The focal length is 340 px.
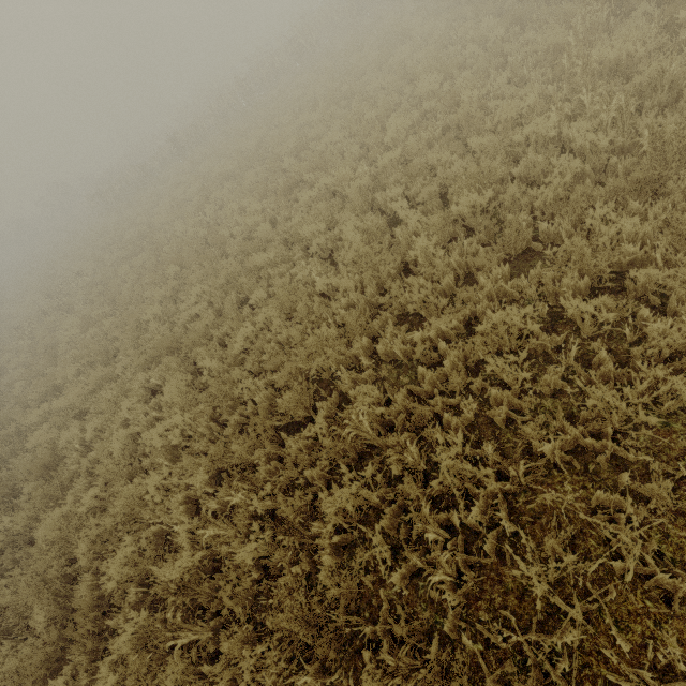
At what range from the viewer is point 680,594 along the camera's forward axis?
2.30 meters

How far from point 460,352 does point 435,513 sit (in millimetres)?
1829

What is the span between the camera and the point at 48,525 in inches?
224

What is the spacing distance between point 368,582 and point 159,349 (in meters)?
6.56

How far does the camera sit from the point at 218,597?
3994 millimetres

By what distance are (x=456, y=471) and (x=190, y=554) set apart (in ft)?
11.3

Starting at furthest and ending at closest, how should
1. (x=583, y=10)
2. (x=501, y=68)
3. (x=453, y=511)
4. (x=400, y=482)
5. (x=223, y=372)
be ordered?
(x=501, y=68) → (x=583, y=10) → (x=223, y=372) → (x=400, y=482) → (x=453, y=511)

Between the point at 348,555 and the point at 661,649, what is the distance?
2.55 metres

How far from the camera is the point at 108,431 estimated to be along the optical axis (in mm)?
6977

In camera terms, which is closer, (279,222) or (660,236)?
(660,236)

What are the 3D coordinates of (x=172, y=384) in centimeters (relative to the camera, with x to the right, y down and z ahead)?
(-318, 77, 638)

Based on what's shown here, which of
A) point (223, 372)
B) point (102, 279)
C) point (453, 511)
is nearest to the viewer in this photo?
point (453, 511)

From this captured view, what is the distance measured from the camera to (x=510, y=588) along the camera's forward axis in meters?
2.95

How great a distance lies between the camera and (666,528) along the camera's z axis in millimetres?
2711

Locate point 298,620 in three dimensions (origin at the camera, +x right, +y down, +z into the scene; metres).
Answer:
(-0.43, 2.68, 3.32)

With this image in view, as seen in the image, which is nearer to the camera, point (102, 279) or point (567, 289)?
point (567, 289)

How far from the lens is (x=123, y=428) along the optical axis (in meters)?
7.18

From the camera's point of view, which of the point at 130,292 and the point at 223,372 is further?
the point at 130,292

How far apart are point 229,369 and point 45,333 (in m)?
12.3

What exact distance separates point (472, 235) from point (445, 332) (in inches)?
84.6

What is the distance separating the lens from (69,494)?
6.01 meters

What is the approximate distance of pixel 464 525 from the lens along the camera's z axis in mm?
3387
